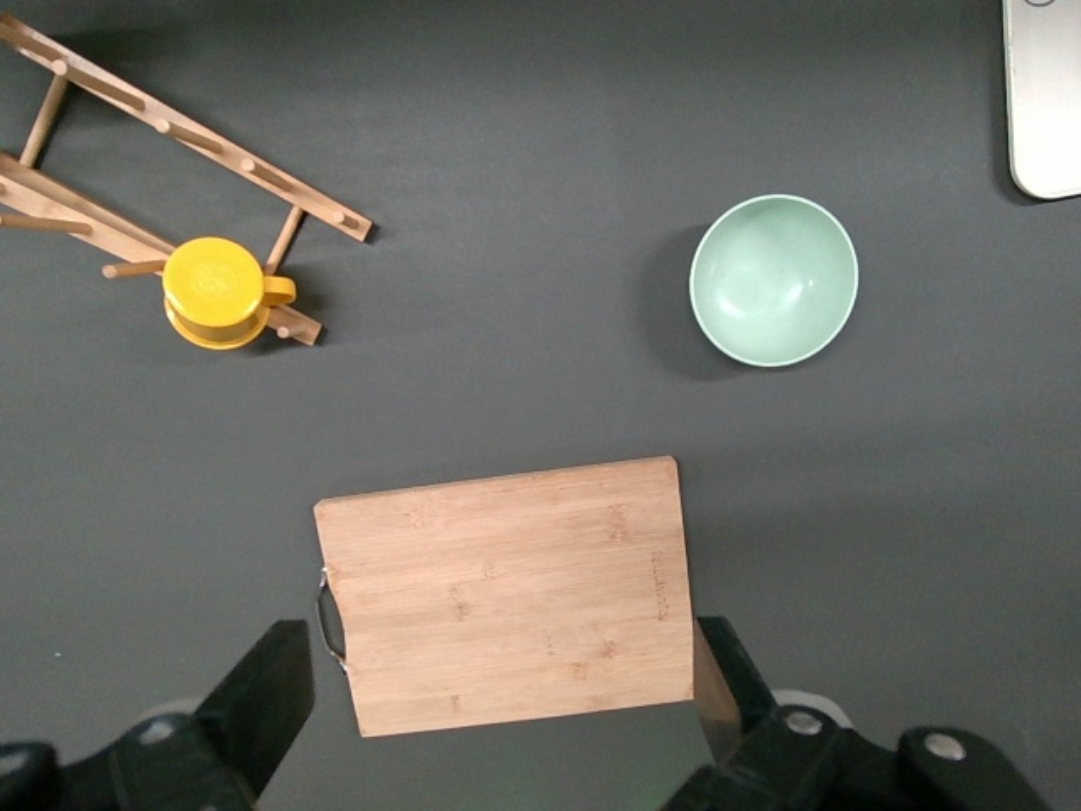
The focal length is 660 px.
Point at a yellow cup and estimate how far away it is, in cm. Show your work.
Position in the image: (217, 293)
Edge pixels: (168, 260), (263, 327)
Apparent size = sqrt((263 - 168)**2 + (327 - 260)**2) = 116 px
Actual size ~ 8.7 cm
Distance from the camera = focal length * actual size / apparent size = 660 * 8.7 / 116 = 49.5 cm
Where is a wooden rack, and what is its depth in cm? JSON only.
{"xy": [105, 223], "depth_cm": 52.3}
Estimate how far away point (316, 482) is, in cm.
60.4
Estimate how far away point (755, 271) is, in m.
0.560
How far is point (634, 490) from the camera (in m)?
0.589
